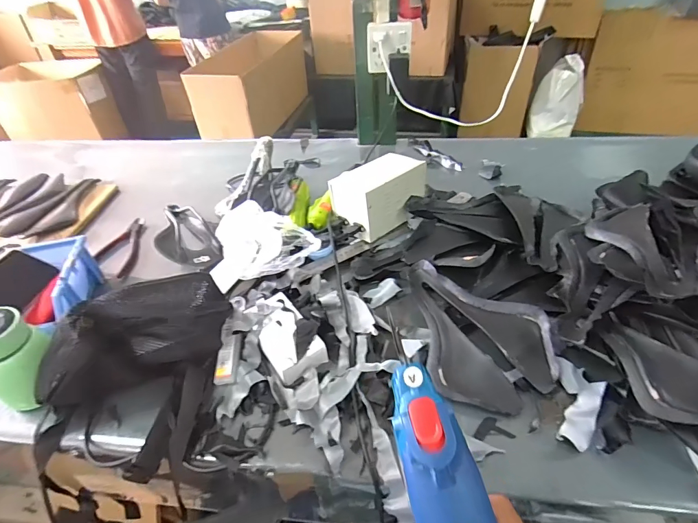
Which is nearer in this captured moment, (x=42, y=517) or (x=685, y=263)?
(x=685, y=263)

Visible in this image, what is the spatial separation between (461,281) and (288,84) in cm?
235.7

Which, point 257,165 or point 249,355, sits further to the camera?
point 257,165

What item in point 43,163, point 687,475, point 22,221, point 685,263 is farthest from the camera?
point 43,163

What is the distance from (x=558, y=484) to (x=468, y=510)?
28.2cm

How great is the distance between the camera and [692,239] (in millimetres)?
465

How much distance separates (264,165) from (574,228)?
1.903 ft

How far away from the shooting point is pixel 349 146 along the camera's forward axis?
1019 millimetres

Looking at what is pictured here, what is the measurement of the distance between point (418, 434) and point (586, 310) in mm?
405

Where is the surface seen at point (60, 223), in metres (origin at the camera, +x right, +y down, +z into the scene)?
(-0.584, -0.077, 0.782)

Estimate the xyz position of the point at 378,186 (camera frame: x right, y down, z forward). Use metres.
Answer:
(0.048, -0.121, 0.624)

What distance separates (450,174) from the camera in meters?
0.88

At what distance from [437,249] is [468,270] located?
5.7cm

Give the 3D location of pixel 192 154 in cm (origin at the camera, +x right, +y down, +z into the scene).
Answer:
(-44.0, -30.1, 108.9)

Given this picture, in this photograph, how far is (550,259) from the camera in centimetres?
56.0

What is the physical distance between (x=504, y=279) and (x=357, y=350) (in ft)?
0.83

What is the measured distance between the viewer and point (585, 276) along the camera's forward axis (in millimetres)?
508

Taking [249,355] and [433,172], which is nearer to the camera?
[249,355]

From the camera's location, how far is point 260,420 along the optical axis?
0.46m

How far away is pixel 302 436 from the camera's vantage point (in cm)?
43.6

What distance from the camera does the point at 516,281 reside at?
58.4 centimetres

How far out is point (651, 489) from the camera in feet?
1.27

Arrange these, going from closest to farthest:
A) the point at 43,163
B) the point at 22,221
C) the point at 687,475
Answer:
1. the point at 687,475
2. the point at 22,221
3. the point at 43,163
